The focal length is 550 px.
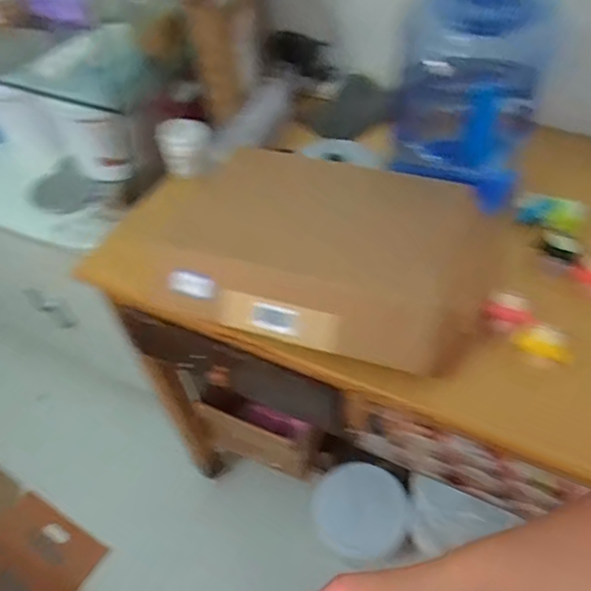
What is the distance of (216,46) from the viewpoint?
883 mm

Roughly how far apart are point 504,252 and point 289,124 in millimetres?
457

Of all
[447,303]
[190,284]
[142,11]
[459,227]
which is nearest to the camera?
[447,303]

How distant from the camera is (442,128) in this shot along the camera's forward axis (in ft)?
2.766

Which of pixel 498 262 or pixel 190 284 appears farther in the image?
pixel 498 262

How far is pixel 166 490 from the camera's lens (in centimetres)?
141.4

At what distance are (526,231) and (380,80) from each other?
414 millimetres

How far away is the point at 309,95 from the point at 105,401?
1.042m

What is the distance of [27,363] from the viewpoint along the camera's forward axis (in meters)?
1.652

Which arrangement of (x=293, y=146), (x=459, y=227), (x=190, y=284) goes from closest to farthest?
(x=190, y=284)
(x=459, y=227)
(x=293, y=146)

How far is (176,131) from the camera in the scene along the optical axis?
2.936 feet

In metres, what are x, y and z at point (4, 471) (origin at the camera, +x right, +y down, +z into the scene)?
(-0.797, 0.484, 1.499)

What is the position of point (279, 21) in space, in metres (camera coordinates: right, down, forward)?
(-0.029, -0.516, 1.066)

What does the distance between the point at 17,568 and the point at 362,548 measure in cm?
84.4

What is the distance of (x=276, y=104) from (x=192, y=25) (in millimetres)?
200

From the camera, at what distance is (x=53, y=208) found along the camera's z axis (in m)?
1.248

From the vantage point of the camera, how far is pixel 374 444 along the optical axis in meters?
0.776

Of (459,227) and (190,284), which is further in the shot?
(459,227)

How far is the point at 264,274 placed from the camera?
637 millimetres

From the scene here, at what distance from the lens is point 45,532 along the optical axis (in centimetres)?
136.9

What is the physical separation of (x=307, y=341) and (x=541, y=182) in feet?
1.766

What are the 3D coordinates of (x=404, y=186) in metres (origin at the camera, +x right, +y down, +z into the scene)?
(0.146, -0.144, 0.736)

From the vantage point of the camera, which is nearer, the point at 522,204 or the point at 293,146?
the point at 522,204
